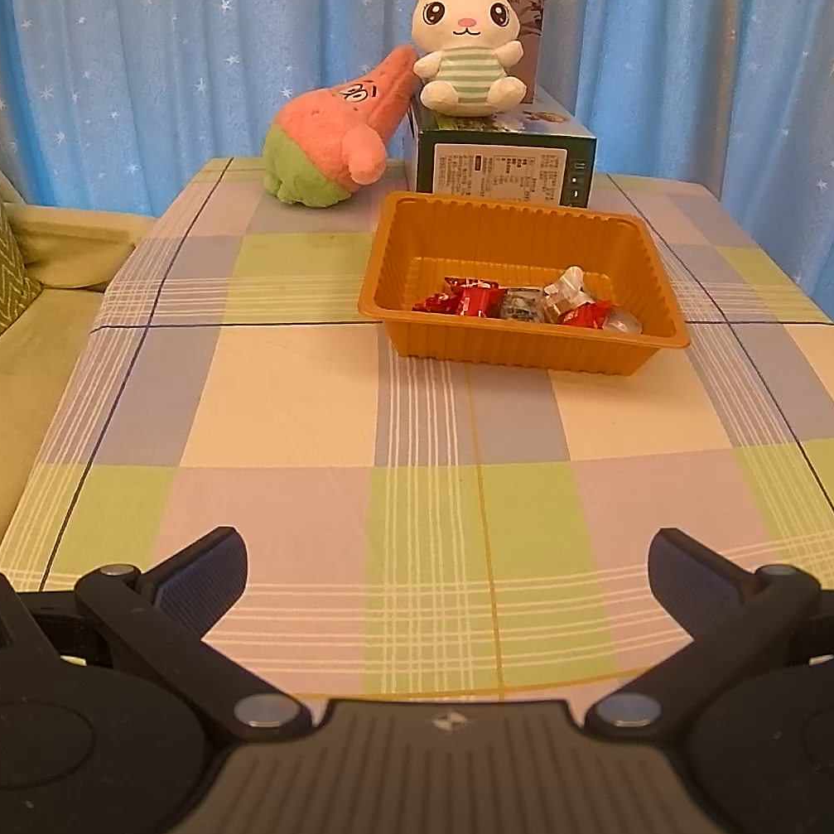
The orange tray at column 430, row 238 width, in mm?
Approx. 271 mm
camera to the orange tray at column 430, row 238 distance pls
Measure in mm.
Approx. 636 mm
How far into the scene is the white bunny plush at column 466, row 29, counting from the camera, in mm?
Approx. 598 mm
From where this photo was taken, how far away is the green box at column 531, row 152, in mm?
Approx. 655 mm
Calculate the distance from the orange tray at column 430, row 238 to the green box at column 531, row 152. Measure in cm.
Approx. 16 cm
